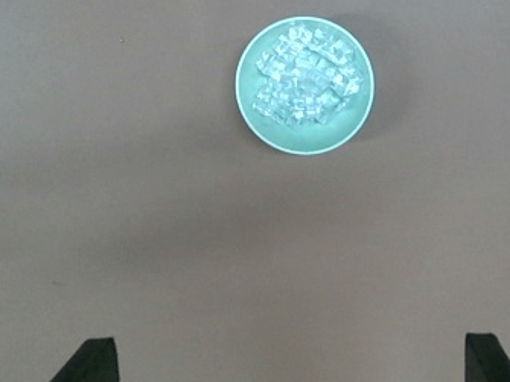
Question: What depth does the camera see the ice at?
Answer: 0.588m

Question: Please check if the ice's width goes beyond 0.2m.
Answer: no

